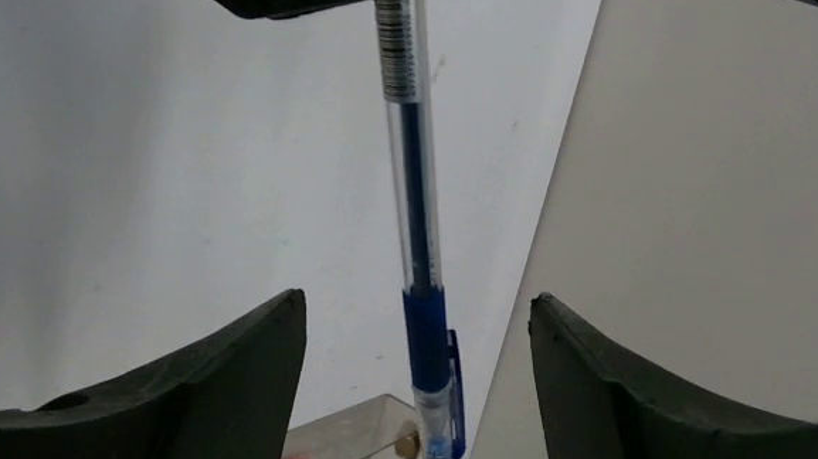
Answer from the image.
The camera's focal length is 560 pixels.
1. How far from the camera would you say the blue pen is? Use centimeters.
13.9 centimeters
